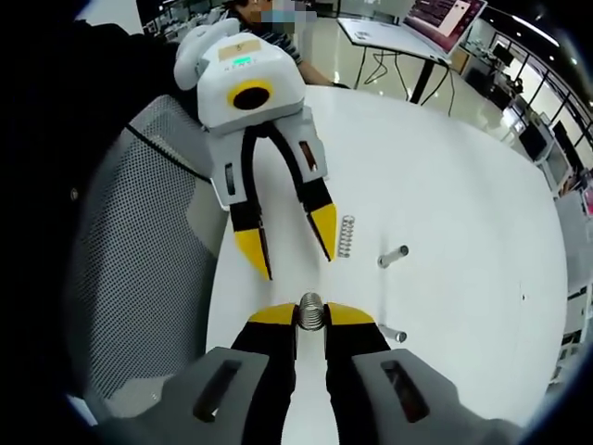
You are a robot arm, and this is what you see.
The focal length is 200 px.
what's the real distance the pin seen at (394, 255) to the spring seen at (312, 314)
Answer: 12.4 centimetres
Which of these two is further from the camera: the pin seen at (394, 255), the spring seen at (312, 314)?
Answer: the pin
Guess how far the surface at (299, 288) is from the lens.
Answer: 22.1 centimetres
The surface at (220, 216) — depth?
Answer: 27.8 centimetres
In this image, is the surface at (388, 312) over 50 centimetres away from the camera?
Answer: no
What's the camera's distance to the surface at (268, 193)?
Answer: 27.5 centimetres
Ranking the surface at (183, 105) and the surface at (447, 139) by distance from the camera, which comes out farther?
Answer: the surface at (447, 139)
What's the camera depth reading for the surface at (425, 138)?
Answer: 33.1 centimetres
